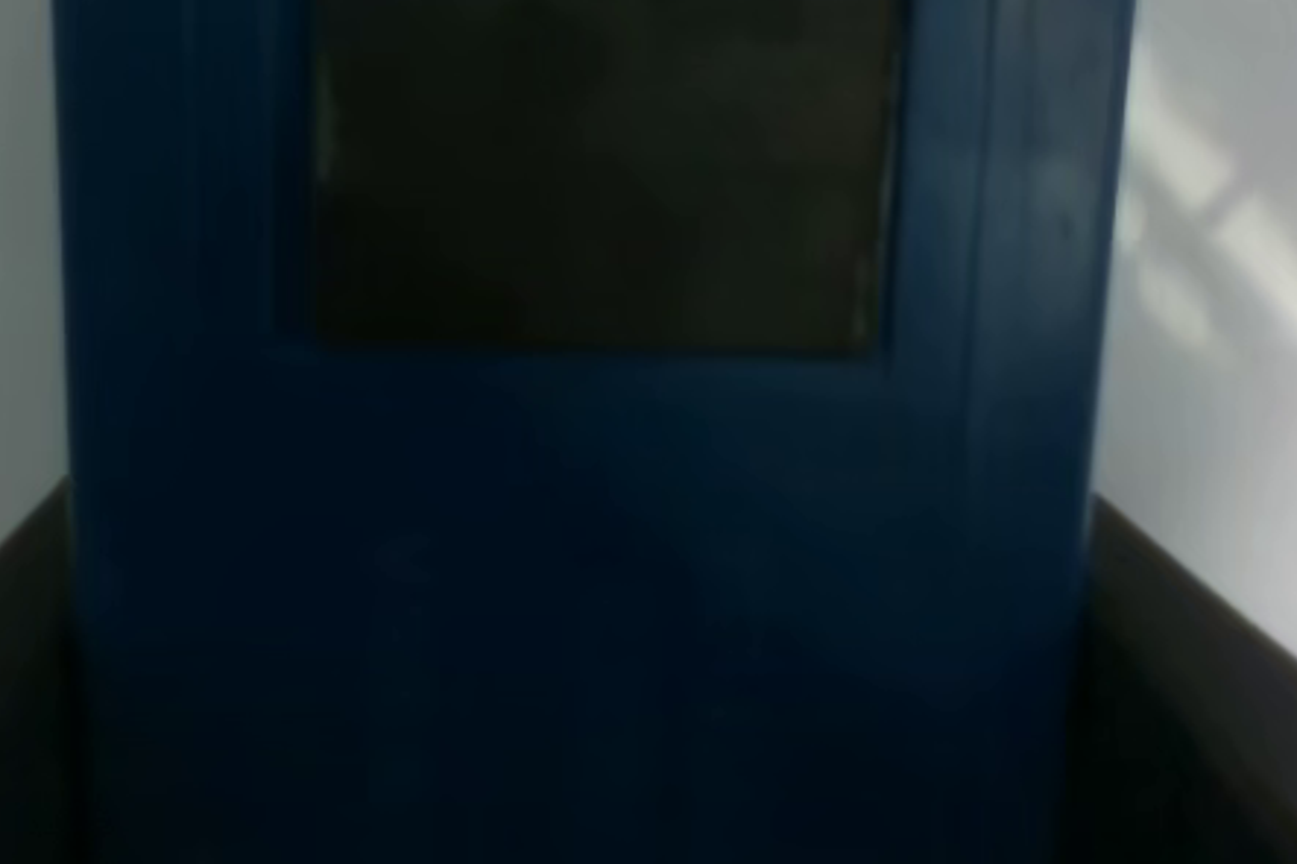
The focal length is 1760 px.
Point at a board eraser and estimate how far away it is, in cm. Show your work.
Position in the image: (595, 311)
Endpoints: (68, 308), (1102, 308)
Apparent size = 1102 - 68 = 1034 px
Real size ~ 5.4 cm
Distance = focal length * real size / apparent size = 1760 * 5.4 / 1034 = 9.2 cm
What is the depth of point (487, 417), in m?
0.09
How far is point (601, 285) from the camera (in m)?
0.09
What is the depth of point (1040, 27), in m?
0.09
